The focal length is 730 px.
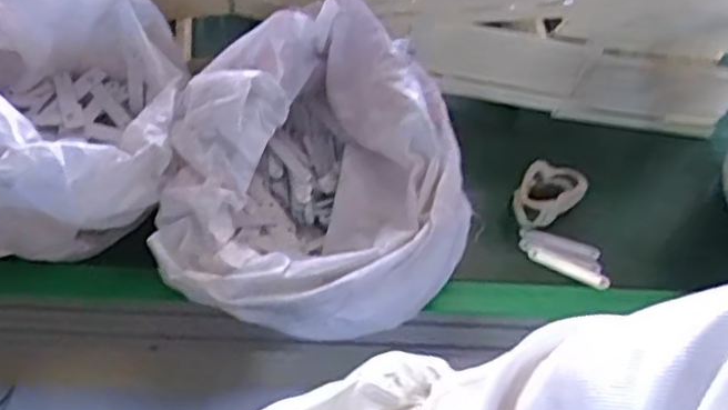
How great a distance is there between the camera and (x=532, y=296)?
814 mm

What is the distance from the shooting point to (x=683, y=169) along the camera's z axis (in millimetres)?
1156

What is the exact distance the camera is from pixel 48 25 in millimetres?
755

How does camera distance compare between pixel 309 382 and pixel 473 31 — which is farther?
pixel 473 31

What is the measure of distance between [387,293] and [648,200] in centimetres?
64.4

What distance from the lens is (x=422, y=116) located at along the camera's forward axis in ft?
2.56

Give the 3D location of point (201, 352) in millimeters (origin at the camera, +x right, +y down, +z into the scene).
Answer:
(-180, 163, 799)

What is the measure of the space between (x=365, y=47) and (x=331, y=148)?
0.12 m

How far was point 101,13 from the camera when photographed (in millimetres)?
785

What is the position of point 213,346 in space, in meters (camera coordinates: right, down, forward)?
(-0.163, 0.153, 0.785)

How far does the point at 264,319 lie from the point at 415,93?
0.976 feet

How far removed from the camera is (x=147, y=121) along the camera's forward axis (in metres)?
0.72

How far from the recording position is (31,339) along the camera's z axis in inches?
29.62

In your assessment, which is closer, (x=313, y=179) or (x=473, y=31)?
(x=313, y=179)

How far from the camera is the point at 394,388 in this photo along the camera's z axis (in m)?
0.31

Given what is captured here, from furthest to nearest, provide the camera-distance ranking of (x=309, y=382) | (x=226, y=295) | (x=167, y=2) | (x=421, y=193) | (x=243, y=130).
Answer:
(x=167, y=2) → (x=309, y=382) → (x=421, y=193) → (x=243, y=130) → (x=226, y=295)

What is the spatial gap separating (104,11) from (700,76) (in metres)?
0.79

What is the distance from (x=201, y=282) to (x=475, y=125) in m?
0.59

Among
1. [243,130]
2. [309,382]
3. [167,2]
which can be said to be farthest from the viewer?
[167,2]

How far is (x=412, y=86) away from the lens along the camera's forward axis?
2.652 feet

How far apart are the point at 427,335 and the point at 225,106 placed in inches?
12.88

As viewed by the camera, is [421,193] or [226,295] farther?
[421,193]

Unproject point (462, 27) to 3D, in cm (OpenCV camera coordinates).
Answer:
(12.4, -23.0, 96.1)
